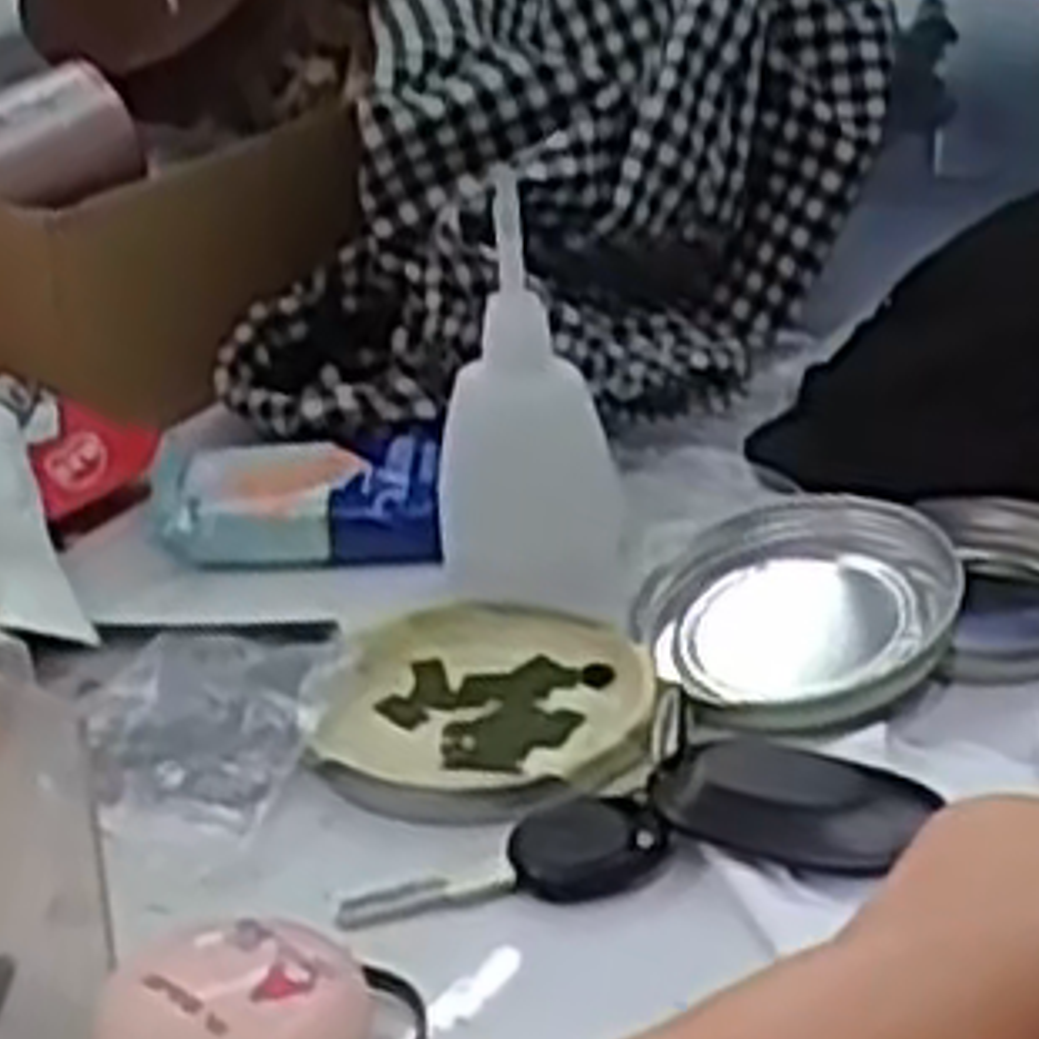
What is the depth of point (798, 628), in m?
0.523
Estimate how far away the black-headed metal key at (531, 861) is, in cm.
44.9
